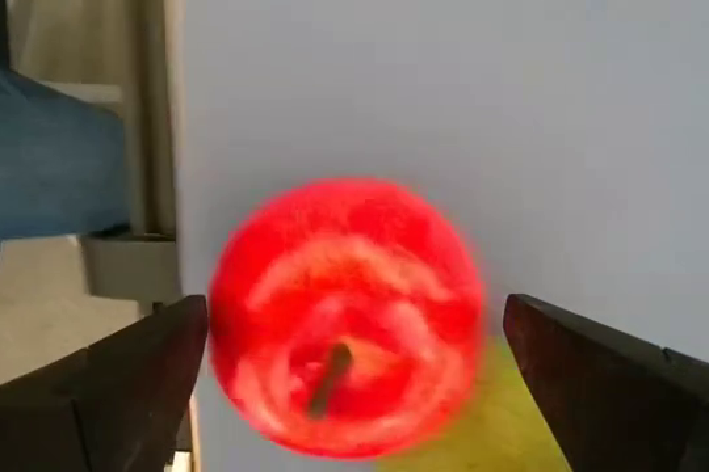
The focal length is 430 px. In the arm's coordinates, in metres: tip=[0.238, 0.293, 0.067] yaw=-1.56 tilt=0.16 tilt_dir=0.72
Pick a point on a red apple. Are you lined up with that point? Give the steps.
Red apple: at (339, 281)
Spot straight below the gripper: (355, 309)
Error right in the picture ≈ -0.004 m
Error up in the picture ≈ 0.011 m
Picture right, in the arm's axes = (cos(yaw), sin(yaw)) = (cos(-1.56), sin(-1.56)) = (0.011, -1.000)
Picture up, in the arm's axes = (-sin(yaw), cos(yaw)) = (1.000, 0.011)
Move = error right × picture right + error up × picture up = -0.004 × (0.011, -1.000) + 0.011 × (1.000, 0.011) = (0.011, 0.004) m
Target = tip + move = (0.238, 0.293) + (0.011, 0.004) = (0.249, 0.297) m
Length of the move = √(0.011² + 0.004²) = 0.012 m
Lined up (within 0.02 m)? 0.012 < 0.02, so yes
